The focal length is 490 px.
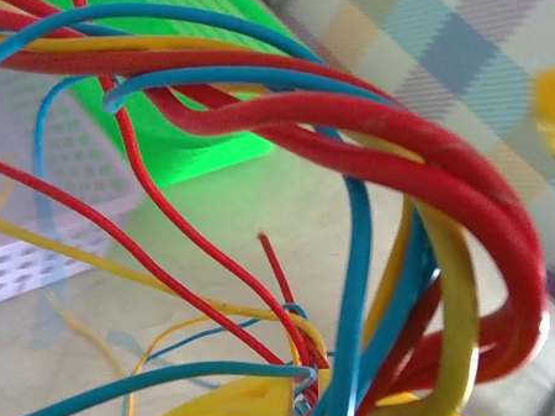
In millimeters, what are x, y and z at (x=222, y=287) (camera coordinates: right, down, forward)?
(-43, 62, 384)

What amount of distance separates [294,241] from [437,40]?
0.434m

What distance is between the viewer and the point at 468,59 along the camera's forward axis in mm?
680

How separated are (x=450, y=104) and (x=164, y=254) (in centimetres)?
51.5

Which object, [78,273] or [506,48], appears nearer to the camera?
[78,273]

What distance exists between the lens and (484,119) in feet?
2.236

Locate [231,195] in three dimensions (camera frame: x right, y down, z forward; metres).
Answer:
(-0.043, -0.012, 0.459)

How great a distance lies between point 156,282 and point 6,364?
4.22 inches

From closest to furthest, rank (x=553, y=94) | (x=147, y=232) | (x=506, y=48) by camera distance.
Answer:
(x=553, y=94) < (x=147, y=232) < (x=506, y=48)

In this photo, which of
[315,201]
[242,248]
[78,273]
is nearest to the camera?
[78,273]

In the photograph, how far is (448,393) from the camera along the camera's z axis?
5.6 cm

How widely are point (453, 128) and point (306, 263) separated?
0.400 meters

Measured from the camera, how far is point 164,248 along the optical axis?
1.264ft

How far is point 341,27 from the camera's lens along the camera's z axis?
0.814m

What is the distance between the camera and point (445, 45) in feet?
2.284

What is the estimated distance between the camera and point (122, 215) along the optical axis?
29.1cm

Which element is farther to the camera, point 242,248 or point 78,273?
point 242,248

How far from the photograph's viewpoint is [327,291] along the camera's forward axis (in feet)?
1.409

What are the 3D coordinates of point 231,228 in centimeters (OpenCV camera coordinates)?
(-4.0, 1.8, 43.0)

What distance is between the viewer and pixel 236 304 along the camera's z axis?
377 mm

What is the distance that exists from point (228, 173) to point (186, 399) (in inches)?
9.07

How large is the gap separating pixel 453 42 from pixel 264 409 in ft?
2.358

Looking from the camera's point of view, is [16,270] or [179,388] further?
[179,388]
